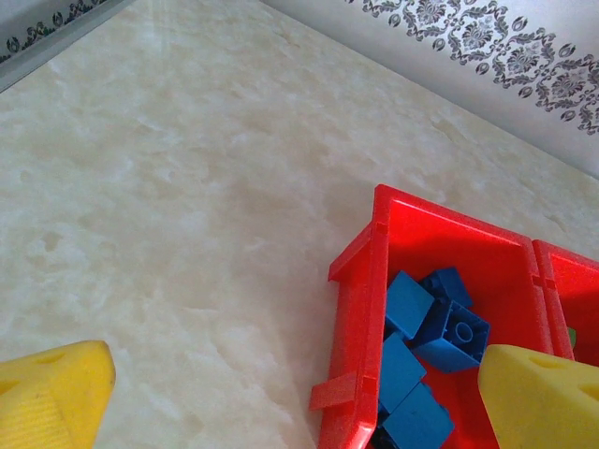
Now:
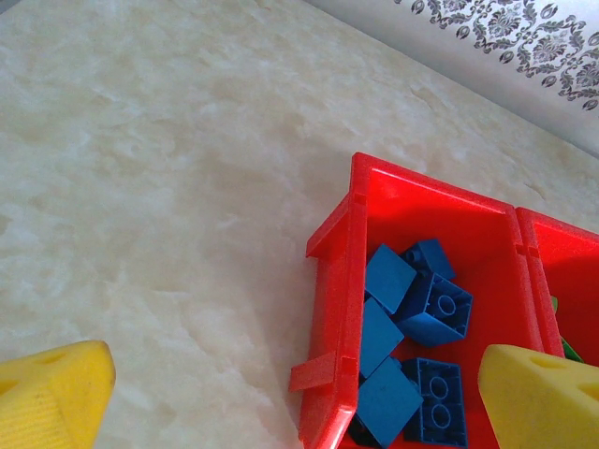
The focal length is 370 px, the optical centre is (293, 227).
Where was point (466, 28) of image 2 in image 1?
[486, 65]
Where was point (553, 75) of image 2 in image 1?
[572, 110]
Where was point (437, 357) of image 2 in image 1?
[454, 384]
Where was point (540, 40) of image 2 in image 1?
[559, 77]
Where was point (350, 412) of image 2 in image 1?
[370, 430]
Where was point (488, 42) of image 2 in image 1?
[507, 78]
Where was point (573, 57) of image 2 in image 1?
[591, 93]
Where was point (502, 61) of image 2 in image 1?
[521, 95]
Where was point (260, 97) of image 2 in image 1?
[288, 128]
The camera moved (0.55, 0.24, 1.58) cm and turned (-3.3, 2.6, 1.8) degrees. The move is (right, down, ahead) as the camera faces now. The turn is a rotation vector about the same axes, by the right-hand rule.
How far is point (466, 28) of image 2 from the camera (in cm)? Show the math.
Same point in image 1: (486, 65)
Lens distortion: small
With the camera's turn undone = (486, 65) rotated by (3.3, -2.6, -1.8) degrees = (465, 37)
Parallax in y = 37 - 28 = 9 px, too small to triangulate
Depth: about 41.2 cm
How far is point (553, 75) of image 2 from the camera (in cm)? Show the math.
Same point in image 1: (572, 110)
Lens distortion: small
With the camera's turn undone = (572, 110) rotated by (3.3, -2.6, -1.8) degrees = (548, 82)
Parallax in y = 82 - 75 = 7 px, too small to triangulate
Depth: about 42.2 cm
